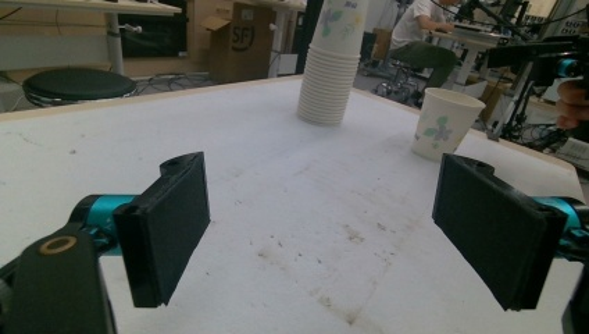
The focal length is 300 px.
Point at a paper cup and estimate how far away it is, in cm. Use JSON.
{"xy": [446, 124], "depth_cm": 36.3}
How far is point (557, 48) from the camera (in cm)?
33.3
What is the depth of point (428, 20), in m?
2.418
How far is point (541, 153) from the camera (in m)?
0.526
